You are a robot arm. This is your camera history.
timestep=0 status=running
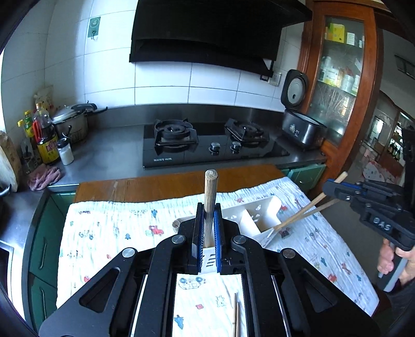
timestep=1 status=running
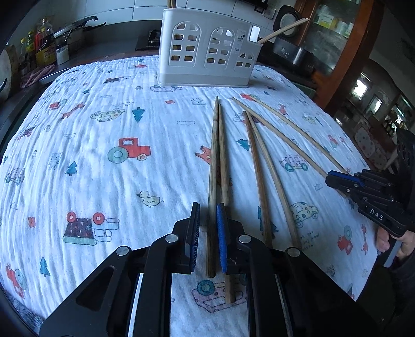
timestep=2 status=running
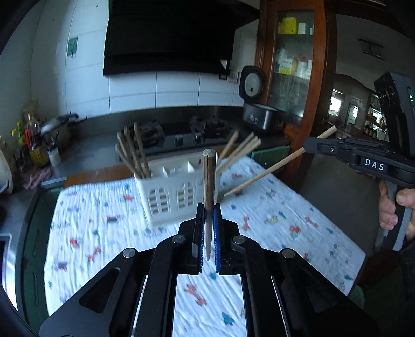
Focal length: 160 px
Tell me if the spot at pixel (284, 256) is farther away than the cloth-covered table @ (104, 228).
No.
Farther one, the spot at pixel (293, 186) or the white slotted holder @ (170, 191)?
spot at pixel (293, 186)
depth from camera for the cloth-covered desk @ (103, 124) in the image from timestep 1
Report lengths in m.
0.163
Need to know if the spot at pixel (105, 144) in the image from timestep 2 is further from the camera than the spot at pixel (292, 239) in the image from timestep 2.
Yes.
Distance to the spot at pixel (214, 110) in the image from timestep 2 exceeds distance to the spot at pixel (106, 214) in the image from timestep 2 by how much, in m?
0.891
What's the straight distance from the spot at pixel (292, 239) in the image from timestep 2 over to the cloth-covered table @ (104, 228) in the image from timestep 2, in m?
0.478
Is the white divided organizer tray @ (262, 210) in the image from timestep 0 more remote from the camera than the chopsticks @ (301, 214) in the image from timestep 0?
Yes.
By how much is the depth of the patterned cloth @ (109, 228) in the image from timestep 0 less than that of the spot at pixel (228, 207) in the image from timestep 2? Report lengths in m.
0.108
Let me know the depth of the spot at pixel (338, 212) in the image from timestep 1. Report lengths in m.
0.156
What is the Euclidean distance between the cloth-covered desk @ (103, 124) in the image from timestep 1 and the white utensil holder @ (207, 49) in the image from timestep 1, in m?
0.200
